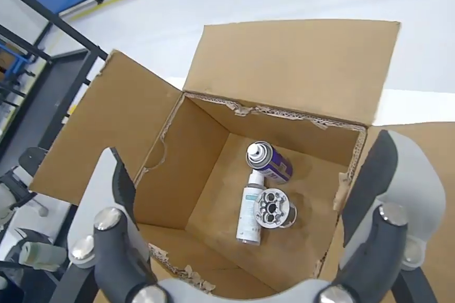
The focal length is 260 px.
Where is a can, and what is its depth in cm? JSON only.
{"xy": [268, 160], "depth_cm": 35.9}
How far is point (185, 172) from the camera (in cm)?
46.5
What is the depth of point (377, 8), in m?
1.217
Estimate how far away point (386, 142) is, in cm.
9.1
